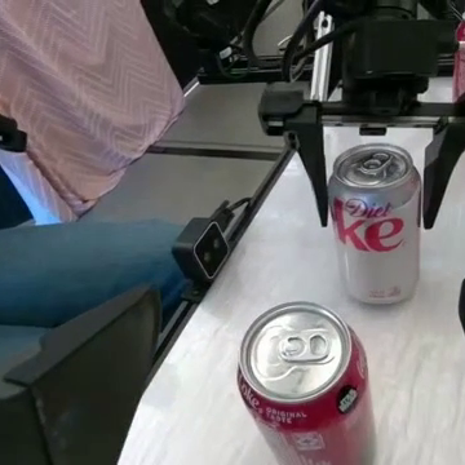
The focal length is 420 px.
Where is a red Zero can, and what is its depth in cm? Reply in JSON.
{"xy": [304, 370], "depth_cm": 19.3}
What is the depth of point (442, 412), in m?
0.282
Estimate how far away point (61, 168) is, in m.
1.981
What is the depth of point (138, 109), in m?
2.356
